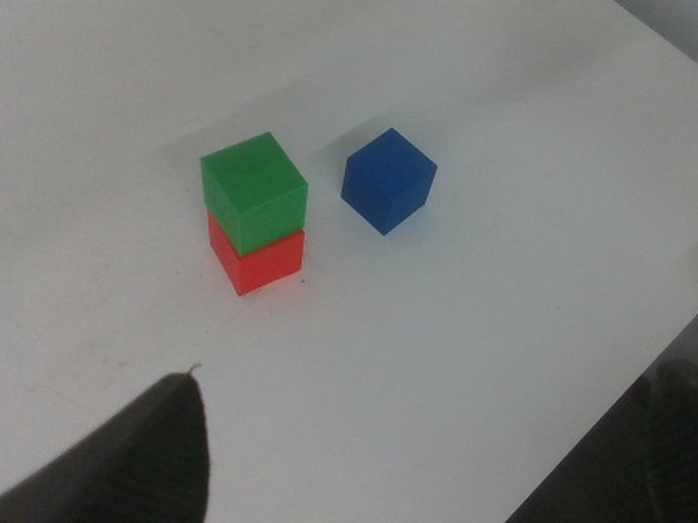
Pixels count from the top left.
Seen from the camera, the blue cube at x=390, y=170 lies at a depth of 53.7 cm.
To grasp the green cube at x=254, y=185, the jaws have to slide left.
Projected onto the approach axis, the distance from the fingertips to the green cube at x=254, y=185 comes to 32.9 cm.
